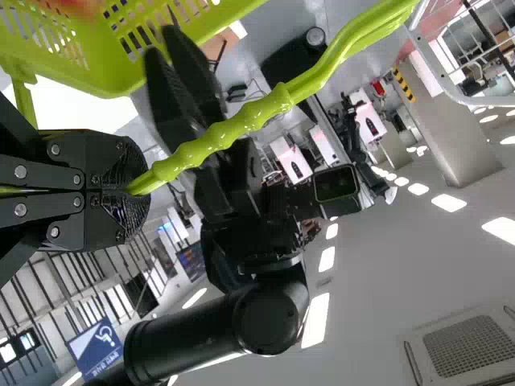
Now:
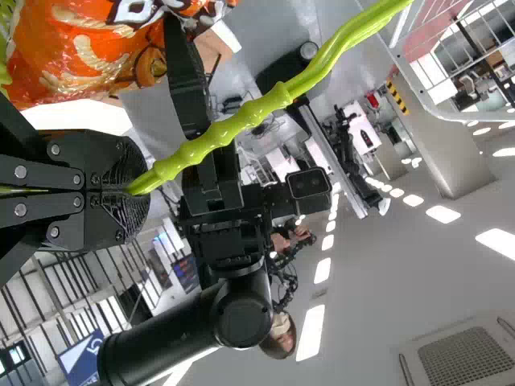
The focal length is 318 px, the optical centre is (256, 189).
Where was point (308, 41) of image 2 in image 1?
[314, 27]
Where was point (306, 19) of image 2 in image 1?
[313, 4]
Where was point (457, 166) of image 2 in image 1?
[464, 154]
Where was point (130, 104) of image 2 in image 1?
[136, 92]
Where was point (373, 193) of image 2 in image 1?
[380, 182]
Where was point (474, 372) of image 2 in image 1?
[480, 359]
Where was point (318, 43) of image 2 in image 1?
[324, 28]
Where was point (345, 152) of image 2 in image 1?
[352, 140]
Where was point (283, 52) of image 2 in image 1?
[289, 39]
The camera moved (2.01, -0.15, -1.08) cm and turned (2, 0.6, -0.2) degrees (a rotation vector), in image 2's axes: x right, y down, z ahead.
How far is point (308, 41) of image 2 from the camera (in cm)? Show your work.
Match in image 1: (314, 27)
Lens distortion: small
With the camera's turn undone = (314, 27) rotated by (-2, -0.6, 0.2) degrees = (310, 41)
Shift in x = 310 − 308 = 2 px, too small to triangulate
Estimated depth ≈ 256.1 cm
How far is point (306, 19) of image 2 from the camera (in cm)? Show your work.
Match in image 1: (313, 4)
Lens distortion: small
With the camera's turn undone = (313, 4) rotated by (-2, -0.6, 0.2) degrees = (309, 19)
Shift in x = 309 − 306 = 3 px, too small to triangulate
Estimated depth ≈ 224.1 cm
